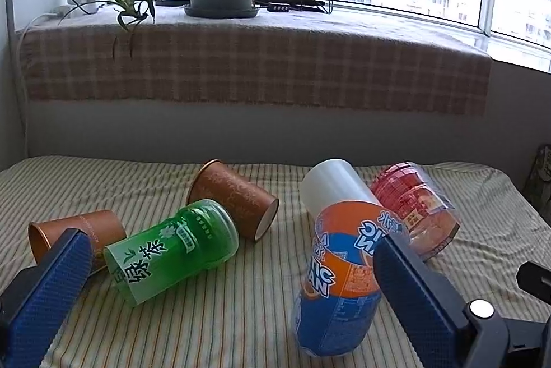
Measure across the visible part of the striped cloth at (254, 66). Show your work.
Actual size ≈ 14.4 cm
Edge pixels: (253, 102), (256, 17)
Apparent size = √((256 − 253)² + (102 − 17)²) = 85 px
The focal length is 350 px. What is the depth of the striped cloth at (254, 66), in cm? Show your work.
Depth = focal length × actual size ÷ apparent size = 350 × 14.4 ÷ 85 = 59.3 cm
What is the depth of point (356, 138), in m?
0.610
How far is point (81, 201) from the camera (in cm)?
40.9
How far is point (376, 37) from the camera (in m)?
0.539
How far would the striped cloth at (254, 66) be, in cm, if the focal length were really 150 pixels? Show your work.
Depth = focal length × actual size ÷ apparent size = 150 × 14.4 ÷ 85 = 25.4 cm
